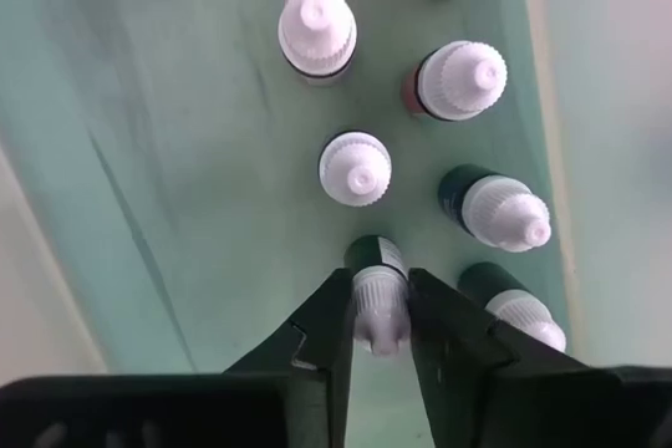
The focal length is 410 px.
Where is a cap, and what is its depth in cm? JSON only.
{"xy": [355, 168], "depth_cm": 8.7}
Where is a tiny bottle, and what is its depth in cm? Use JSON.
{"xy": [490, 286], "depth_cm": 12.2}
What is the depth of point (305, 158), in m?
0.129
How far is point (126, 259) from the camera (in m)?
0.135
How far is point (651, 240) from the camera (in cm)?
14.1
